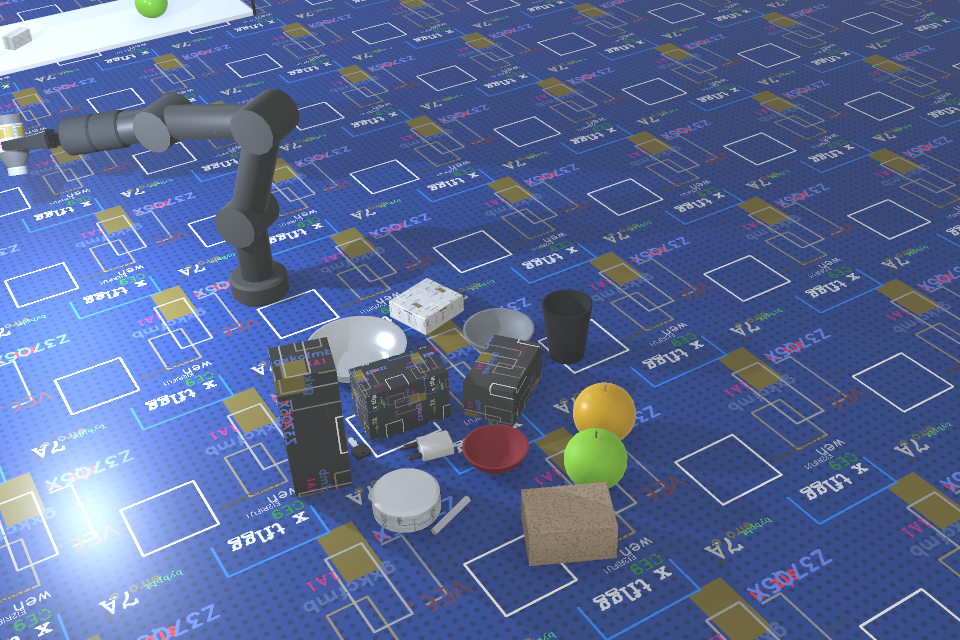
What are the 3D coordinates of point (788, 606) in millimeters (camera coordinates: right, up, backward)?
(346, -322, -1296)

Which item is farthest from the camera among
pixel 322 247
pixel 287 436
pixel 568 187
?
pixel 568 187

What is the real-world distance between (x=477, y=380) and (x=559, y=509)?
260mm

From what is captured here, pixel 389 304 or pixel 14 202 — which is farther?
pixel 14 202

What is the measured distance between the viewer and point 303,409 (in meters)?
1.39

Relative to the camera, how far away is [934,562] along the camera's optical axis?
134.0 cm

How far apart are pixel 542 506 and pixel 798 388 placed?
459 mm

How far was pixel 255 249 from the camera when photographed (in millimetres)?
1780

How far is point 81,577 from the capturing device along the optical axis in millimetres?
1372

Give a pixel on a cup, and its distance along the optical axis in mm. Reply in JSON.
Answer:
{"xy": [567, 324], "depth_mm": 1617}

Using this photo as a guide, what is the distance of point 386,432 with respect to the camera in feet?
5.08

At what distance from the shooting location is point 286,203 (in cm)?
208.5

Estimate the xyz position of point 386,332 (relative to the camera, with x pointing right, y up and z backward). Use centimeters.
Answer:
(-13.9, -1.9, -171.1)

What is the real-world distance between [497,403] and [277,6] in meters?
1.71

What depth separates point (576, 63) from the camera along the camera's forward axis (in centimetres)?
254.4

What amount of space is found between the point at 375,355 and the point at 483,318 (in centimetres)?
17.3

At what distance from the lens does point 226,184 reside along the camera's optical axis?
215.2cm

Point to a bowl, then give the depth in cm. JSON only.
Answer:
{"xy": [498, 325], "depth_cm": 174.1}

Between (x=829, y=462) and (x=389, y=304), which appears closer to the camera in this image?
(x=829, y=462)
